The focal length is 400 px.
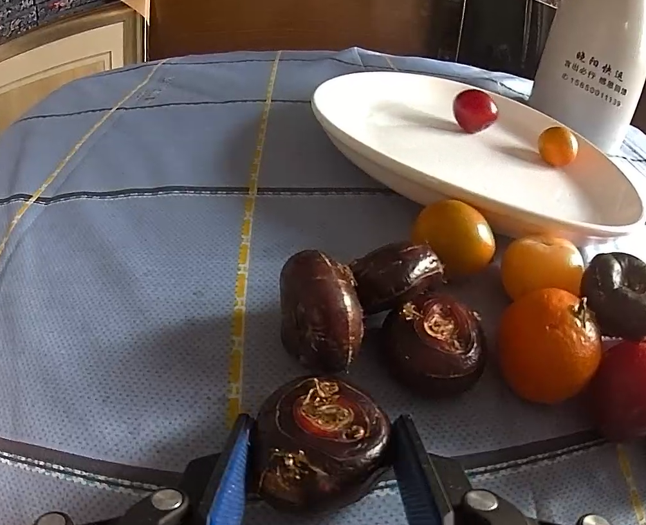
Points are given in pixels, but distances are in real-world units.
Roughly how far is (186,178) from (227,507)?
0.207 m

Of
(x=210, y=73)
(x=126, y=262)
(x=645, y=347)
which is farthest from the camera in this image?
(x=210, y=73)

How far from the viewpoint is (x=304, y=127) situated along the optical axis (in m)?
0.306

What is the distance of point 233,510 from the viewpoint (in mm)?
77

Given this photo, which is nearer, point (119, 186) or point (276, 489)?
point (276, 489)

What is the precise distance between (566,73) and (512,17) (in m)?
0.780

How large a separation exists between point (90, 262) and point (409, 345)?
0.158 meters

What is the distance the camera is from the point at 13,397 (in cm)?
11.8

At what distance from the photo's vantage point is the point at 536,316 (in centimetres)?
12.6

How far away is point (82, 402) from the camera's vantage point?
12.1 cm

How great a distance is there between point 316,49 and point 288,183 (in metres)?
0.966

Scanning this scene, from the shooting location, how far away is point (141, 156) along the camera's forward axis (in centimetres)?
26.1

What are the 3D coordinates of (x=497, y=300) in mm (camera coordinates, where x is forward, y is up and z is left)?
(176, -16, -83)

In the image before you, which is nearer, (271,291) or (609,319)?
(609,319)

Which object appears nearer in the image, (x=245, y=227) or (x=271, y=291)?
(x=271, y=291)

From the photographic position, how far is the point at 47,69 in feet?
2.729

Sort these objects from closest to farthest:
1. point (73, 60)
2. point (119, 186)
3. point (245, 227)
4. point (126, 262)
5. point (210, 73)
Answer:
point (126, 262), point (245, 227), point (119, 186), point (210, 73), point (73, 60)

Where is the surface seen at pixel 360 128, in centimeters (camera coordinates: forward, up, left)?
(28.3, 10.1, -2.8)

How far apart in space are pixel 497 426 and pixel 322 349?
73 mm

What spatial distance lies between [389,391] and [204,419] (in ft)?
0.220

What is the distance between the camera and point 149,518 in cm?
6.0

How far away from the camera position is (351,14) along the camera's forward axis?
96.9 cm

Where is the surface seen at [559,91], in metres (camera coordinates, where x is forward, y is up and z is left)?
(0.389, 0.221, -0.282)
